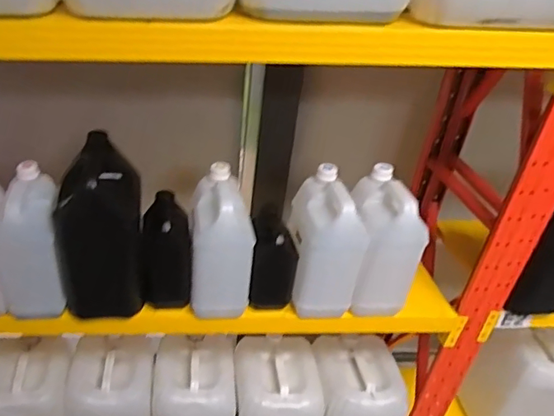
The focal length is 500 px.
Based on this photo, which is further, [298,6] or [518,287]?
[518,287]

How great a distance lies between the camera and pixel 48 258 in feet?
3.13

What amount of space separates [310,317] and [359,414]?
14.81 inches

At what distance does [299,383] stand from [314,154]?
2.267ft

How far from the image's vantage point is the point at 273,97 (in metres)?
1.32

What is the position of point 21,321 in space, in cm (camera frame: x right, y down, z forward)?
(-56.8, 25.2, 101.9)

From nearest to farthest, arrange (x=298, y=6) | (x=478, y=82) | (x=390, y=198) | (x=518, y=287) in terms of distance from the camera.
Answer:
(x=298, y=6) < (x=390, y=198) < (x=518, y=287) < (x=478, y=82)

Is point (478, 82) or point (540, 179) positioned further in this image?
point (478, 82)

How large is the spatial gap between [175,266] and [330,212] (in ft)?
1.14

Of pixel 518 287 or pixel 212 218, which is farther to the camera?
pixel 518 287

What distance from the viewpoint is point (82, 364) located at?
4.215ft

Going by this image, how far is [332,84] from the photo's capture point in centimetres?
149.8

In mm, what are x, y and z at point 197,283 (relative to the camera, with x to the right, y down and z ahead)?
(-169, 161, 1029)

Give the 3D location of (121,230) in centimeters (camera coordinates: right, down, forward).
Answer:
(-30.9, 4.4, 95.7)

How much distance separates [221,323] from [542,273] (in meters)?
0.72

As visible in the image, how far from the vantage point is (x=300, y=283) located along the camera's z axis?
1.09 metres

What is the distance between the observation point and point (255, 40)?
0.89m

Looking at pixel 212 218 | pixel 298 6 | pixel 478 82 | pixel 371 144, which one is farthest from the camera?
pixel 371 144

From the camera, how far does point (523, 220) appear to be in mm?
1100

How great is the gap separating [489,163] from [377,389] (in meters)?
0.65

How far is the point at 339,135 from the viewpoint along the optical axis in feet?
5.17

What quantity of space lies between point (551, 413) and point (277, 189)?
1.06 m

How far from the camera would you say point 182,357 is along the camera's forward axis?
131.2cm
